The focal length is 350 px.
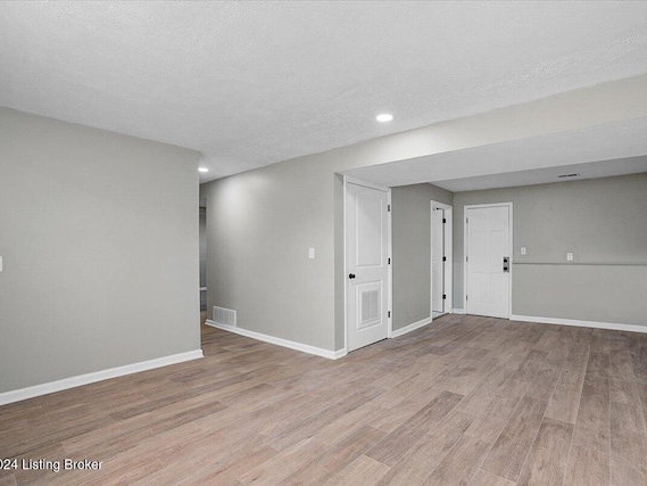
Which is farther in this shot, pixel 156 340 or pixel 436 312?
pixel 436 312

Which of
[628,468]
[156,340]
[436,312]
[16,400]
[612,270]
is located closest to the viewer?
[628,468]

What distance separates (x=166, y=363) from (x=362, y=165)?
122 inches

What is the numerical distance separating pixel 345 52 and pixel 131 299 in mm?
3241

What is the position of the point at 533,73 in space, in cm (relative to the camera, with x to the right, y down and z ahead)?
(142, -114, 229)

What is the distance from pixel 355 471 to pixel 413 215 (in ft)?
13.6

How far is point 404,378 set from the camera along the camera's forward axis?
3476 millimetres

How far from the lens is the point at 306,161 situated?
4487 millimetres

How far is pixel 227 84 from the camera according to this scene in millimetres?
2581

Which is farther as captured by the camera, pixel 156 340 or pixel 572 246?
pixel 572 246

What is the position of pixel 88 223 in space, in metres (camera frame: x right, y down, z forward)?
(-2.30, -0.19, 3.53)

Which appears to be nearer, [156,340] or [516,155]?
[516,155]

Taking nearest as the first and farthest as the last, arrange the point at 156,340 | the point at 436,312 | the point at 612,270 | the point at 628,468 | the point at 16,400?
the point at 628,468 < the point at 16,400 < the point at 156,340 < the point at 612,270 < the point at 436,312

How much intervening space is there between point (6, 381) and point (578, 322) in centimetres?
728

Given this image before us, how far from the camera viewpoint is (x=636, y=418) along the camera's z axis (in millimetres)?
2555

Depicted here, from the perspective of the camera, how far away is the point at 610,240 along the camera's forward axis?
542 centimetres

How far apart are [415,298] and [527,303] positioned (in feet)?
7.08

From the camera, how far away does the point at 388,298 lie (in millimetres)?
4974

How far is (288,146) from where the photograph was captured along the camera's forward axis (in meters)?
4.07

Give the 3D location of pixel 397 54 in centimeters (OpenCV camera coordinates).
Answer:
(46, -116, 213)

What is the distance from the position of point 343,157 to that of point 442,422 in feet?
9.29

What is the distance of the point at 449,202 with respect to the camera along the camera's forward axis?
6768 millimetres

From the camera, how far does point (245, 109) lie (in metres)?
3.05
